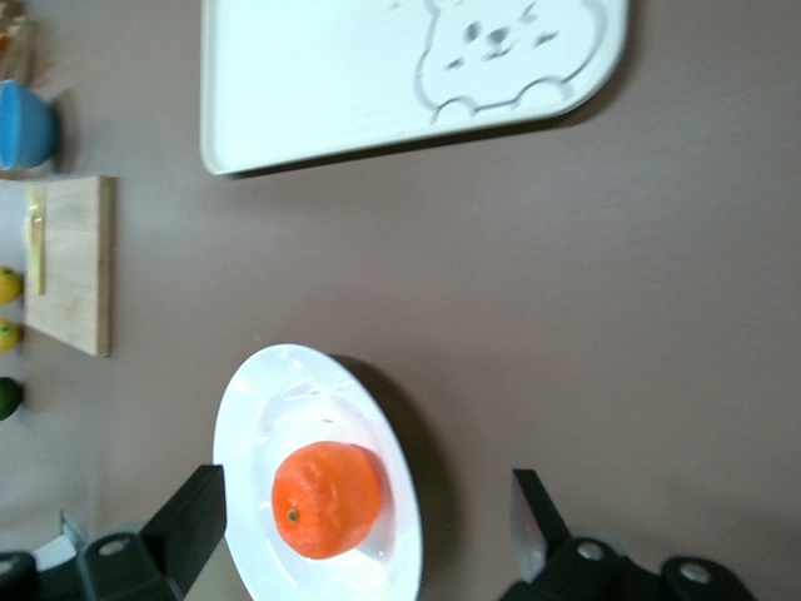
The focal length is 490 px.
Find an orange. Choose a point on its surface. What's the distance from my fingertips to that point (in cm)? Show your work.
Where the fingertips would meet: at (371, 479), depth ~ 16.4 cm
Orange: at (327, 487), depth ~ 30.1 cm
Forward = object depth - fingertip depth = 30.1 - 16.4 = 13.7 cm
Right of the fingertips ~ -3.7 cm
Down from the fingertips ~ 5.5 cm
Total distance = sqrt(forward**2 + right**2 + down**2) = sqrt(13.7**2 + (-3.7)**2 + 5.5**2) = 15.2 cm
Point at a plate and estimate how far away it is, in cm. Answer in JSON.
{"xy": [290, 397], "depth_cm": 38.1}
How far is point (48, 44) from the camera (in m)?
0.791
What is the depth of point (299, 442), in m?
0.387
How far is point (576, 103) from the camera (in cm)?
24.7
